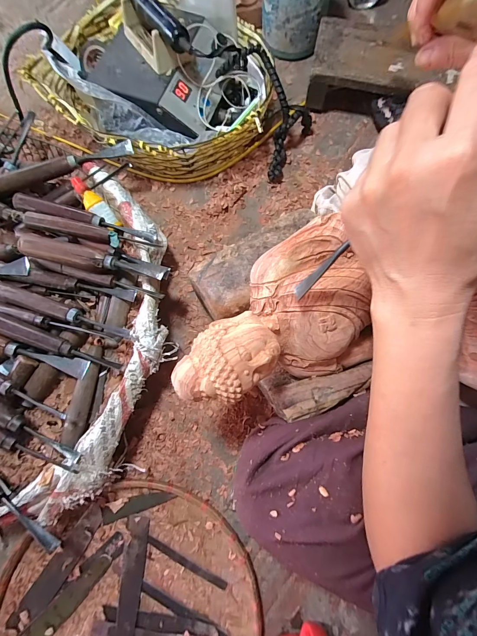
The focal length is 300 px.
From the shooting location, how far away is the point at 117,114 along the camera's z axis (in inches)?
16.33

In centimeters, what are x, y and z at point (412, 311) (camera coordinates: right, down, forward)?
(10.0, -0.4, 17.2)

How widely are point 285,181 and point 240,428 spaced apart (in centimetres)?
37.0

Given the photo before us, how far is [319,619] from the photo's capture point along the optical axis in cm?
34.0

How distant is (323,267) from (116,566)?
1.340 feet

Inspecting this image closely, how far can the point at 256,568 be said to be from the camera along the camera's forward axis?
1.168 ft

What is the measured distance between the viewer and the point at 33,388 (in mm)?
331

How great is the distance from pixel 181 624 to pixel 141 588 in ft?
0.192

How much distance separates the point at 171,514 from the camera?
36.3 cm

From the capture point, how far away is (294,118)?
43.1 centimetres

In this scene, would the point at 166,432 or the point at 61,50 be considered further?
the point at 61,50

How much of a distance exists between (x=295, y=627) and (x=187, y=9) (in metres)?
0.825

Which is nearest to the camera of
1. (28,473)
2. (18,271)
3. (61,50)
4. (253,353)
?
(253,353)

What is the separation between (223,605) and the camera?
34.2 cm

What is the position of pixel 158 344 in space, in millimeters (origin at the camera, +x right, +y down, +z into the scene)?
(-92, 31, 344)

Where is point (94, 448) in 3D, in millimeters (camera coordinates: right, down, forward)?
(-151, 136, 313)

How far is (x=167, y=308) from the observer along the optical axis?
1.371 ft

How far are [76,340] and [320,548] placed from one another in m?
0.324

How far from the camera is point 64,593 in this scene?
13.25 inches

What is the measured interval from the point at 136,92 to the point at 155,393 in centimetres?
39.6

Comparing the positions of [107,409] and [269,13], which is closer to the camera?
[107,409]

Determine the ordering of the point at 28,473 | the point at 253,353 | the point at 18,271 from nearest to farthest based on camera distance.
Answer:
the point at 253,353 → the point at 28,473 → the point at 18,271

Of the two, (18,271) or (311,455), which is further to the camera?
(18,271)
